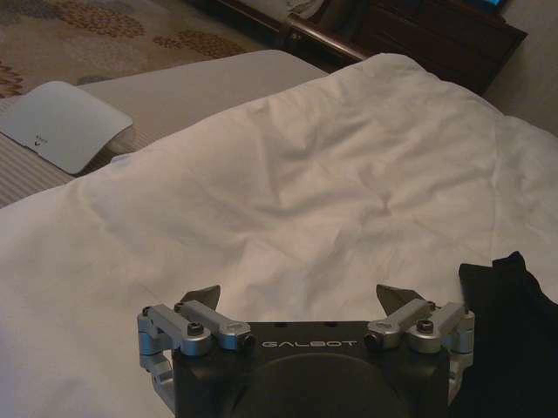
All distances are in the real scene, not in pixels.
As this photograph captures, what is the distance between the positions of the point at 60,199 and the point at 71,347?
133 millimetres

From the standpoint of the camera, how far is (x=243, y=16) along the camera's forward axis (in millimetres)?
3303

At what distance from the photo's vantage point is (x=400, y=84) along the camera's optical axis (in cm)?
113.5

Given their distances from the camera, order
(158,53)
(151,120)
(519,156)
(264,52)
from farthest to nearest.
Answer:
1. (158,53)
2. (264,52)
3. (519,156)
4. (151,120)

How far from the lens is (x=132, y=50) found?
6.769ft

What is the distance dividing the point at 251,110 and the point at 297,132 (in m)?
0.083

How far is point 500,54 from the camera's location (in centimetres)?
243.4

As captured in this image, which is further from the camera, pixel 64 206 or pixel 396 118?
pixel 396 118

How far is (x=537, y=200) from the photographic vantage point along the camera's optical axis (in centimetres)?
74.3

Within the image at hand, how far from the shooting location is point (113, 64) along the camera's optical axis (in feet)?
6.117

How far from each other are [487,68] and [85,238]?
117.43 inches

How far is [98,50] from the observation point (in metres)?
1.919

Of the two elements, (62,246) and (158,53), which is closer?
(62,246)

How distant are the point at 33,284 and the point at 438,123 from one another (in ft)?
3.076

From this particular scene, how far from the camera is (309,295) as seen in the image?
345mm

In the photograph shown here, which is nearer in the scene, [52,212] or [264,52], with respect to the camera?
[52,212]

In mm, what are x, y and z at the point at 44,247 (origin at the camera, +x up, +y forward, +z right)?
(-25, 255, -177)

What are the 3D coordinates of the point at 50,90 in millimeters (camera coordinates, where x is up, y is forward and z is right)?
(232, 639, -431)

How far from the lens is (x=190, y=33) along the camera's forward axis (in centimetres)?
261.2

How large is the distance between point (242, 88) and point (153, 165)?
820mm

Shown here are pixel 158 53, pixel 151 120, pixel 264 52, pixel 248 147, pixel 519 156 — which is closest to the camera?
pixel 248 147

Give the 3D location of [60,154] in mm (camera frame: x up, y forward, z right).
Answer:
(103, 590, -380)

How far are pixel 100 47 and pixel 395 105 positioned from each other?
5.987ft
